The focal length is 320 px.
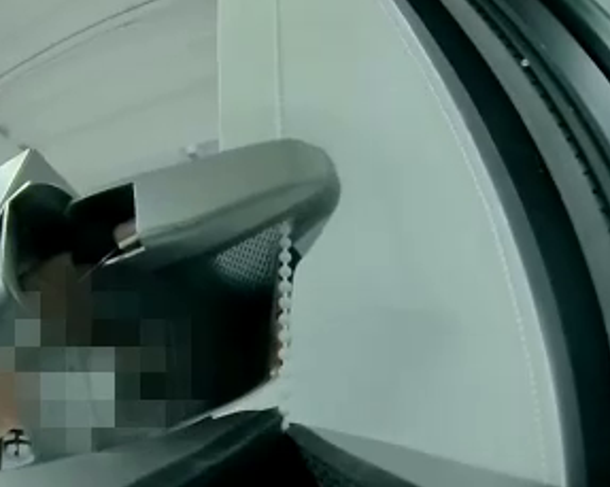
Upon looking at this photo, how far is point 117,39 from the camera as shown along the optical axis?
135.2cm

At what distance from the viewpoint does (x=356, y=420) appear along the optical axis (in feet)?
0.678

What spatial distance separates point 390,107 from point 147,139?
197.4 cm

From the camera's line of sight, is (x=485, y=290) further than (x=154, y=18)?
No

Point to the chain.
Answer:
(283, 294)

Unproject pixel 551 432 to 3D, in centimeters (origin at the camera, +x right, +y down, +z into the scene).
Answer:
(18.2, 13.3, 18.1)

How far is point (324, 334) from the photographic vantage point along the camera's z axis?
0.761 ft

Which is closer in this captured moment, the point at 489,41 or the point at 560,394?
the point at 560,394

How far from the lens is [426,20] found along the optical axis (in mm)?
324

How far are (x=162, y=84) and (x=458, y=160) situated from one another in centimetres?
192.3

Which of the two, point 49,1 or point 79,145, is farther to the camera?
point 79,145

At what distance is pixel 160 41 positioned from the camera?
4.713ft

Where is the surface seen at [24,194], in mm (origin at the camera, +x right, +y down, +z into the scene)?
(-112, -21, 102)

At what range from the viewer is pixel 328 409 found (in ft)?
0.694

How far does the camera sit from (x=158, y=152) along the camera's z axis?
188.1cm

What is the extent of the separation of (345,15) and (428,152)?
231 millimetres

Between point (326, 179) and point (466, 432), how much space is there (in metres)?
0.200

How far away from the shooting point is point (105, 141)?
6.101ft
